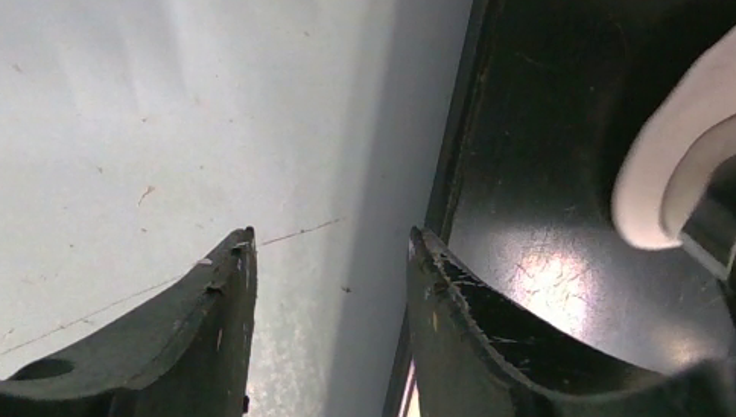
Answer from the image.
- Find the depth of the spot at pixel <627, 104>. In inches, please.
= 8.8
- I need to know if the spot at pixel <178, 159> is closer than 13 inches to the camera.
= Yes
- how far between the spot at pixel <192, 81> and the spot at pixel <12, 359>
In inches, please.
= 3.5
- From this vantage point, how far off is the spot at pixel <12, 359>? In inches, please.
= 6.8
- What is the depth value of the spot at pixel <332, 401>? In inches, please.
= 9.0
